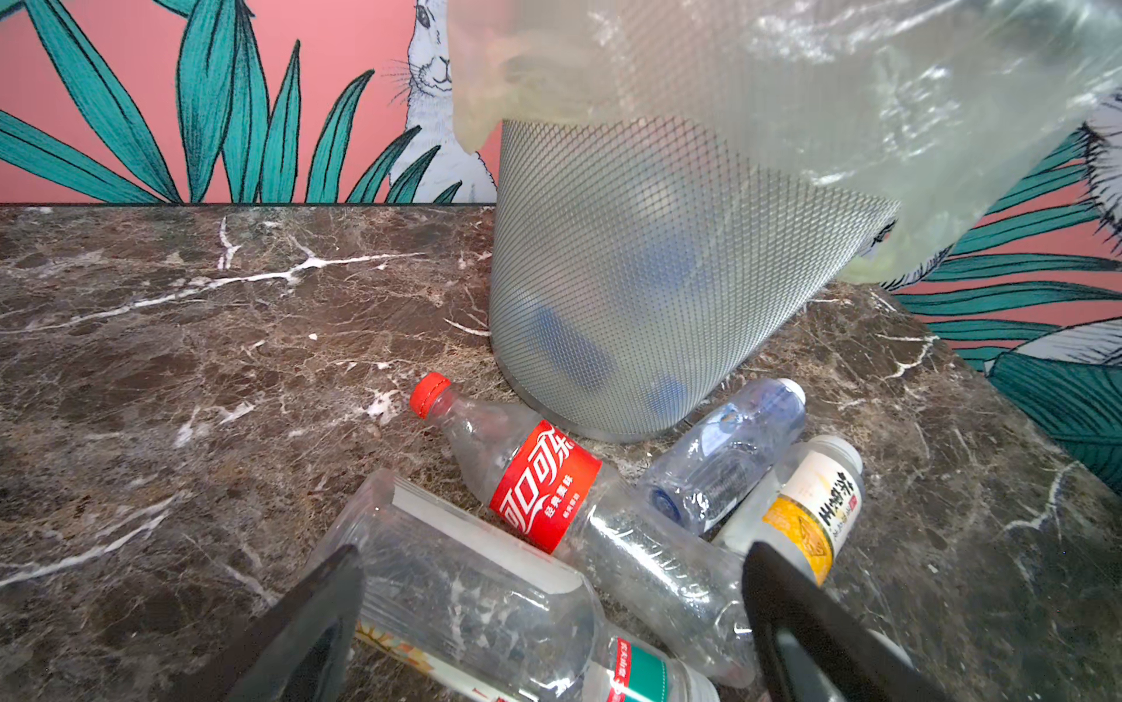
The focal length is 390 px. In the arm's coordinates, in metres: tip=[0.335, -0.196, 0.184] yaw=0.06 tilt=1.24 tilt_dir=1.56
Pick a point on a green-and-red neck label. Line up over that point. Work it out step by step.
Green-and-red neck label: pixel (640, 674)
Where the gripper would land: (487, 649)
Offset right in the picture ≈ 0.075 m
Offset up in the picture ≈ -0.006 m
Picture right, in the arm's axes = (cos(yaw), sin(yaw)) = (cos(0.06), sin(0.06)) = (0.998, 0.060)
Picture up, in the arm's axes = (-sin(yaw), cos(yaw)) = (-0.060, 0.998)
Move = offset right * picture right + offset up * picture up = 0.075 * (0.998, 0.060) + (-0.006) * (-0.060, 0.998) = (0.075, -0.001) m
Target = tip + move = (0.335, -0.196) + (0.075, -0.001) = (0.410, -0.197) m
Length of the move = sqrt(0.075^2 + (-0.001)^2) = 0.075 m
Already lined up (within 0.02 m)? 0.075 >= 0.02, so no
